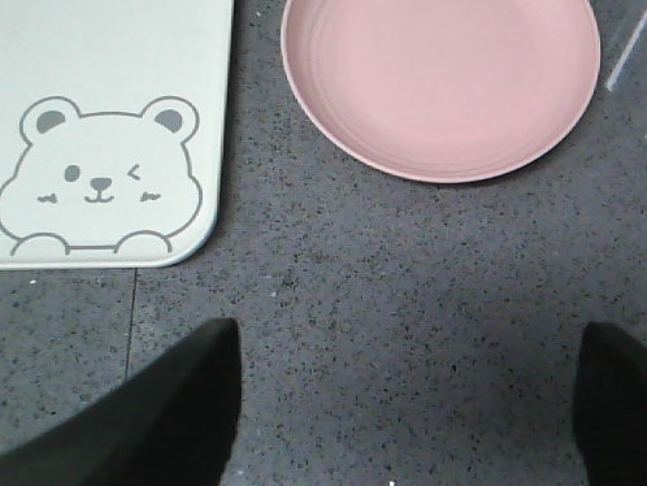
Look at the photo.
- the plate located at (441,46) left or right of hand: right
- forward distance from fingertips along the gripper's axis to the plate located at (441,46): 32.9 centimeters
